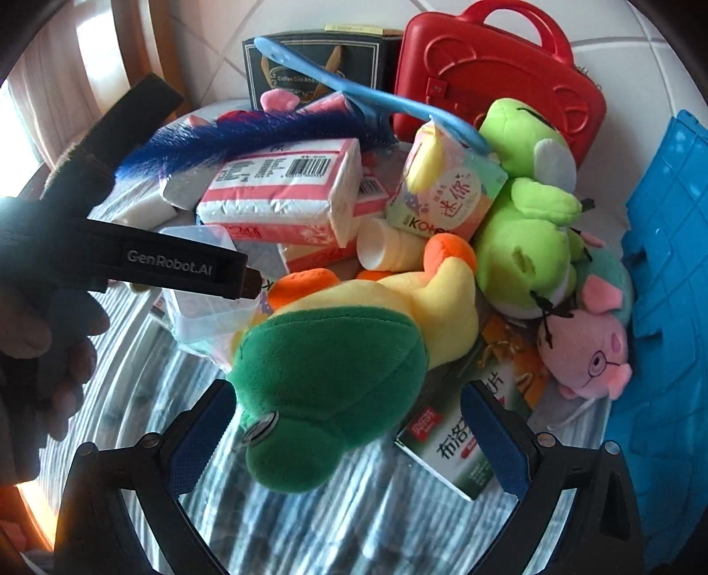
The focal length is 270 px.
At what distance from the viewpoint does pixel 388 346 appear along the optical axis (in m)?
0.134

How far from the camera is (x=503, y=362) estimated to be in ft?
0.724

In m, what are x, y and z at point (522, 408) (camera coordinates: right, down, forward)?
(0.159, 0.099, 0.203)

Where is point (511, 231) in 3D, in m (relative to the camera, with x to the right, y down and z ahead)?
(0.124, -0.054, 0.178)

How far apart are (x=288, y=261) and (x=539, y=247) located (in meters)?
0.206

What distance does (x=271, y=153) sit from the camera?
0.708 feet

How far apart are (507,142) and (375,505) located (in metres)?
0.324

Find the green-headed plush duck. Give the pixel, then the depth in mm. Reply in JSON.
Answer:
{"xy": [336, 372], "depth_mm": 125}

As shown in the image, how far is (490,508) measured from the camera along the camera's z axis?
0.565 ft

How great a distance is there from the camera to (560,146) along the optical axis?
15.5 cm

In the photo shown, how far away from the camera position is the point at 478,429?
0.309 ft

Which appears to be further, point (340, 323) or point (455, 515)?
point (455, 515)

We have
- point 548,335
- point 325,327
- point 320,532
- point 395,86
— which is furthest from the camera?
point 395,86

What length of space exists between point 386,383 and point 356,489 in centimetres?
12.5

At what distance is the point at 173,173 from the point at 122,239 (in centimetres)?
19.4

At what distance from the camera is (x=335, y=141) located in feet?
0.716

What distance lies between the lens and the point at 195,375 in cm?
22.6

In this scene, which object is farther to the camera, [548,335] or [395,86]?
[395,86]
